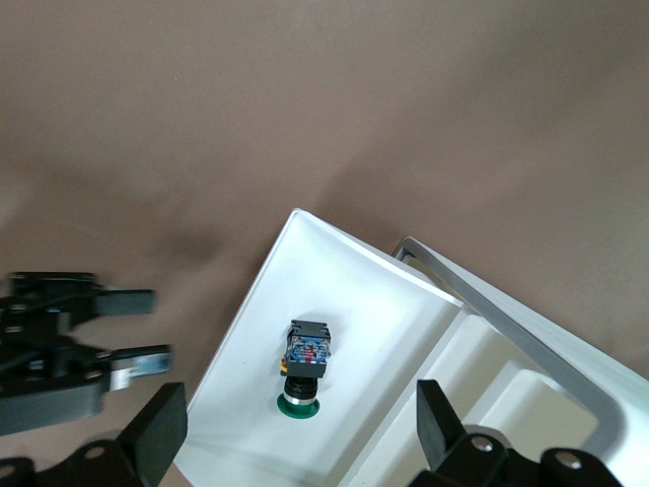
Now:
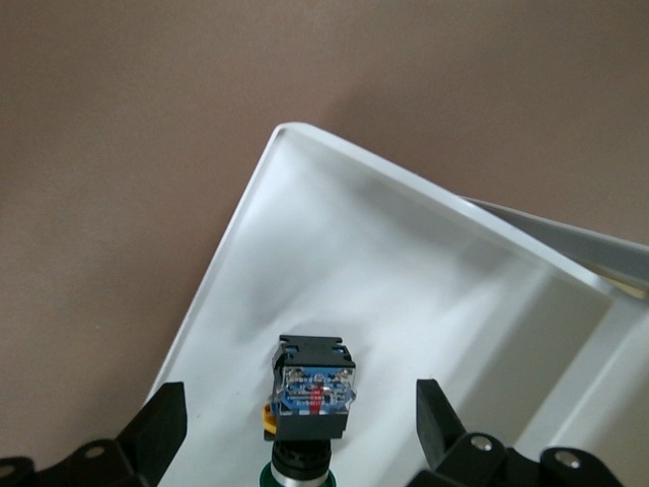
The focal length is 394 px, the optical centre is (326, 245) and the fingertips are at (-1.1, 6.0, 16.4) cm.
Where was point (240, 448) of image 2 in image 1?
[267, 386]
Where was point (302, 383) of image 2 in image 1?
[301, 345]
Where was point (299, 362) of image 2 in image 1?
[300, 334]
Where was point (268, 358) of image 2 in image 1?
[284, 333]
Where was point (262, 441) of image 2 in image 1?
[279, 377]
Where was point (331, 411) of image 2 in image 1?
[317, 362]
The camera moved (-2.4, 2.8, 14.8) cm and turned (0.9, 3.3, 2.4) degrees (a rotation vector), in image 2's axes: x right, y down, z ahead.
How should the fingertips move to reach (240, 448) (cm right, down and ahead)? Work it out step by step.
In image 1: (267, 386)
Lens distortion: small
Corrected for the turn = (267, 386) rotated by (-0.9, -3.3, -2.4) degrees = (249, 397)
Shift in y = 397 - 448 = -51 px
Pixels from centre = 397 - 245 = 152 px
Depth = (focal length × move down - pixels from centre × move ahead) / shift = (394 × 2.8 - 152 × 14.8) / (-51) = (1103.2 - 2249.6) / (-51) = -1146.4 / (-51) = 22.5 cm
Right of the camera ≈ -5.0 cm
Down from the camera ≈ 11.8 cm
Offset = (right, down, depth) - fingertips = (-5.0, 11.8, 22.5) - (-1.1, 6.0, 16.4) = (-3.9, 5.8, 6.1) cm
Would closing now pinch that exact spot? no
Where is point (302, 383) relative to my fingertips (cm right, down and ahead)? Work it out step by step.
In image 1: (301, 345)
Lens distortion: small
Corrected for the turn = (301, 345) rotated by (-0.9, -3.3, -2.4) degrees = (282, 354)
Shift in y = 354 - 383 = -29 px
Pixels from centre = 354 - 245 = 109 px
Depth = (focal length × move down - pixels from centre × move ahead) / shift = (394 × 2.8 - 109 × 14.8) / (-29) = (1103.2 - 1613.2) / (-29) = -510 / (-29) = 17.6 cm
Right of the camera = (x - centre x) × depth / focal length = (302 - 326) × 17.6 / 394 = -1.1 cm
Down from the camera = (y - centre y) × depth / focal length = (383 - 245) × 17.6 / 394 = 6.2 cm
Offset = (right, down, depth) - fingertips = (-1.1, 6.2, 17.6) - (-1.1, 6.0, 16.4) = (0.0, 0.2, 1.2) cm
Would closing now pinch that exact spot? maybe
